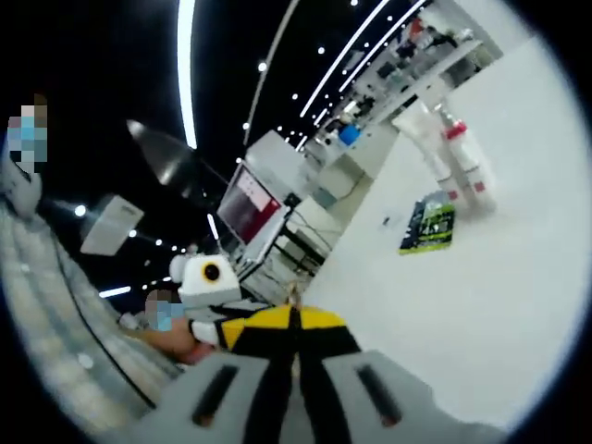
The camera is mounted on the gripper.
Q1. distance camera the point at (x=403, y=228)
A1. Around 368mm.

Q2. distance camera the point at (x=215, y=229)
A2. Around 4951mm.

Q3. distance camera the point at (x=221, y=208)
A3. Around 852mm.

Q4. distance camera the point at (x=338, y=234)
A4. Around 2299mm.

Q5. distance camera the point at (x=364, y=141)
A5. Around 2641mm.

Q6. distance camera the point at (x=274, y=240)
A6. Around 562mm.

